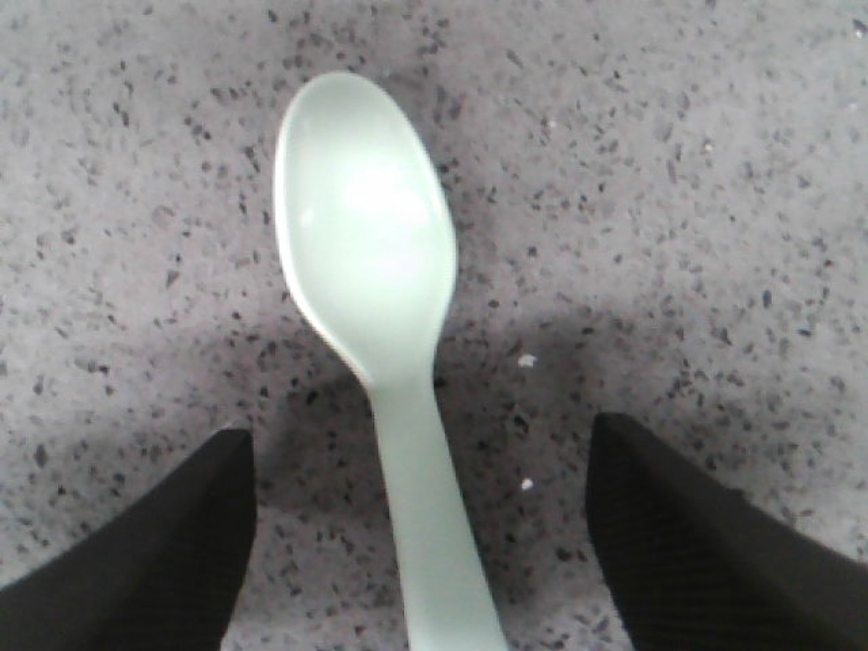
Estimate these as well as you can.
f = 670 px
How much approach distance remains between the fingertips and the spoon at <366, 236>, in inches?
0.9
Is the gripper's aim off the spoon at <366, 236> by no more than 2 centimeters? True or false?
False.
